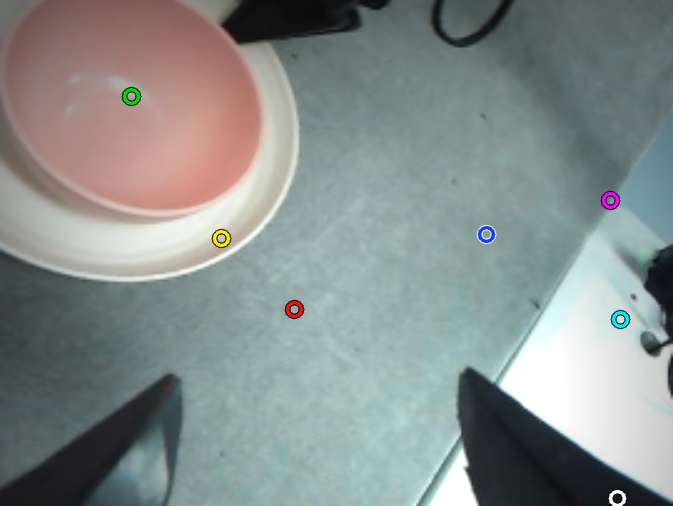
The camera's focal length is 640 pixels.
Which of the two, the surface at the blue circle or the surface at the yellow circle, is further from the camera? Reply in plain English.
Probably the surface at the blue circle.
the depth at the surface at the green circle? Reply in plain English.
I'd estimate 37.2 cm.
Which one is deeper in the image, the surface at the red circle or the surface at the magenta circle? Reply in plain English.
the surface at the magenta circle
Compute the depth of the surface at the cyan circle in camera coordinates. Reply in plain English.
About 49.5 cm.
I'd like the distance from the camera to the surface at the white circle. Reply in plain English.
I'd estimate 7.9 cm.
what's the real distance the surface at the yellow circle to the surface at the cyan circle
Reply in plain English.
They're about 31.7 cm apart.
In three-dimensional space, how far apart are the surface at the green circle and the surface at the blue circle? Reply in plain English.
I get 26.3 cm.
